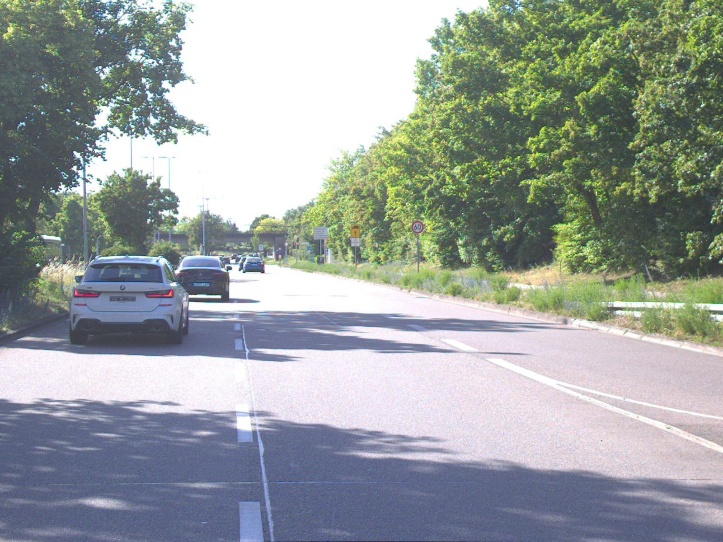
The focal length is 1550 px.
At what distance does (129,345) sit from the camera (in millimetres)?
24526

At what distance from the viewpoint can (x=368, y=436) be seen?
41.9 feet

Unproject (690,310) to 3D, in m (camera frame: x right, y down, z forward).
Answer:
(5.80, 0.69, 27.30)

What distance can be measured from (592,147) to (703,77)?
1169cm

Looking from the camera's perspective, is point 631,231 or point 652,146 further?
point 631,231

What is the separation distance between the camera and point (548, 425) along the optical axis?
13.6 m

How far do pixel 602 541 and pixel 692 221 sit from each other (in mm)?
36812

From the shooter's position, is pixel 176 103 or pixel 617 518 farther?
pixel 176 103

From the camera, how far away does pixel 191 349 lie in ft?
78.0

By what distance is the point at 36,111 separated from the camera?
32.2 m

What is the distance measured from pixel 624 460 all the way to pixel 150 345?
14.3 metres

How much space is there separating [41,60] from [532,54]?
25159 mm

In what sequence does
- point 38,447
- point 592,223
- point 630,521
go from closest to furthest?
point 630,521 → point 38,447 → point 592,223

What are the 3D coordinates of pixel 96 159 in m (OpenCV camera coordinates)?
(-5.98, -2.50, 34.98)

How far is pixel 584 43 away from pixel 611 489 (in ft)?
135

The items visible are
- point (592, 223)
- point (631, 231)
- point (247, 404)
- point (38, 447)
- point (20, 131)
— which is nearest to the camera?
point (38, 447)

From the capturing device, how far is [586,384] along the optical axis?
18504 mm

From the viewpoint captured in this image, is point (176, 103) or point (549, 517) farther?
point (176, 103)

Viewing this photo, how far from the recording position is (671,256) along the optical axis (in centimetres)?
4748

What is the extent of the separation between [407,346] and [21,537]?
17.2 m

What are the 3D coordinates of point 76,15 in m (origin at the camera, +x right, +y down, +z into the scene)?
(-6.23, -5.55, 33.82)

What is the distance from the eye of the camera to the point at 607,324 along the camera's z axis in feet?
104

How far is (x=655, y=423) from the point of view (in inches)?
552
